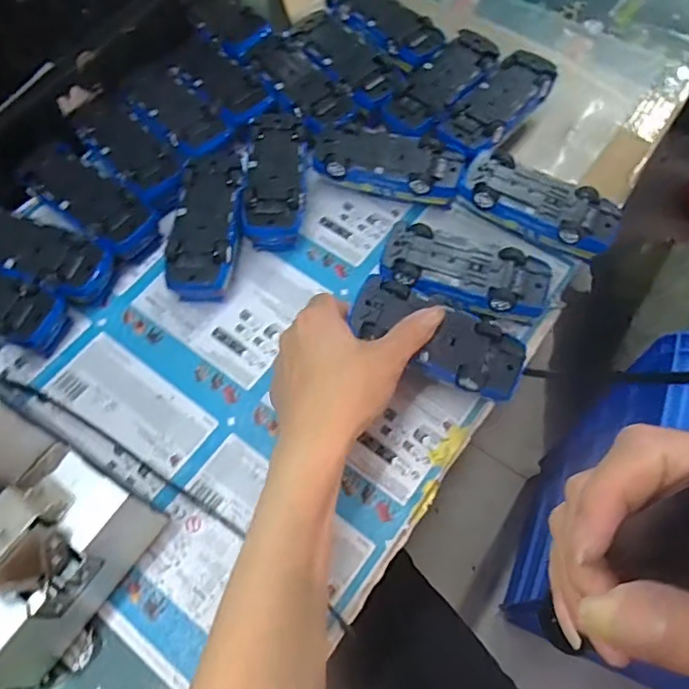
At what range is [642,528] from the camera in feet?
0.58

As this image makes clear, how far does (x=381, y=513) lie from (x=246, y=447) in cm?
11.0

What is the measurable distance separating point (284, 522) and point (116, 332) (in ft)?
0.83

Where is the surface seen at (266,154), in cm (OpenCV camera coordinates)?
(-6.7, -16.5, 48.8)

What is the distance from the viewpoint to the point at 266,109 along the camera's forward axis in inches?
20.22

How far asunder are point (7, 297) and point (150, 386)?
12.9 cm

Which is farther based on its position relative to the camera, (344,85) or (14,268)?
(344,85)

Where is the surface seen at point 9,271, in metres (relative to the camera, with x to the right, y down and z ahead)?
(-0.264, -0.058, 0.443)

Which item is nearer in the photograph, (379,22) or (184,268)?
(184,268)

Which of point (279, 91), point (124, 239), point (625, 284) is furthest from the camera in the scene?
point (625, 284)

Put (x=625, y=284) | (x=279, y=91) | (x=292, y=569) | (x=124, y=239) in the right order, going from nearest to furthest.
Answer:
(x=292, y=569)
(x=124, y=239)
(x=279, y=91)
(x=625, y=284)

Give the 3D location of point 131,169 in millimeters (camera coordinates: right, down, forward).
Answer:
(-184, -152, 488)

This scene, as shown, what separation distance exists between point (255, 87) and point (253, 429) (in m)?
0.32

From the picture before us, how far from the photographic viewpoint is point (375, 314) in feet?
1.32

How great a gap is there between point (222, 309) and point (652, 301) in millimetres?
885

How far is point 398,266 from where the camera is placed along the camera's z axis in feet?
1.43

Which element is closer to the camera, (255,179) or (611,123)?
(255,179)

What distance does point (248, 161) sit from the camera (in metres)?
0.48

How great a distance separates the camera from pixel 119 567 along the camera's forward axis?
0.38 metres

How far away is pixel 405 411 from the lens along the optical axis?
423 millimetres

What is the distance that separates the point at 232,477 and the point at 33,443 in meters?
0.14

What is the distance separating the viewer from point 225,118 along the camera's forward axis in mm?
507

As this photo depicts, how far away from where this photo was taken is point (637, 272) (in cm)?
106.1
